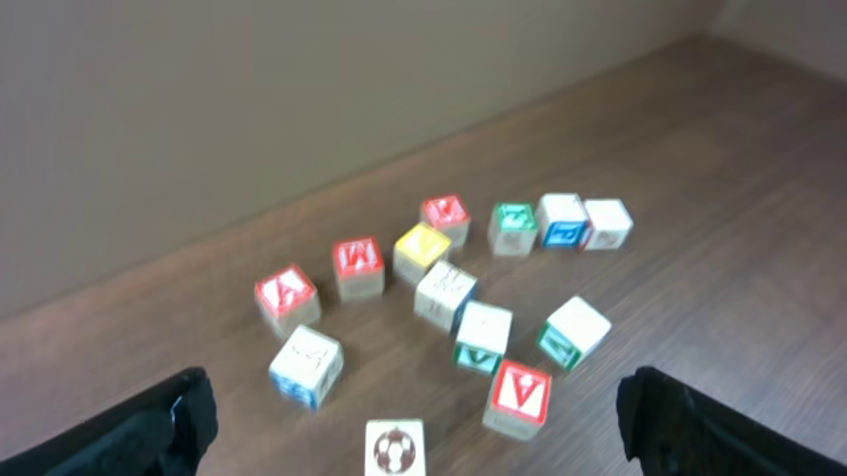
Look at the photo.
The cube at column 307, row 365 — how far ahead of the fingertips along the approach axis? The cube at column 307, row 365 lies ahead of the gripper tips, along the gripper axis, by 11.6 cm.
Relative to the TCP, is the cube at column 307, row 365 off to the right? No.
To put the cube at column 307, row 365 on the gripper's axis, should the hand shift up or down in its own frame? To aim directly at the cube at column 307, row 365, the end effector must shift, in its own frame, down.
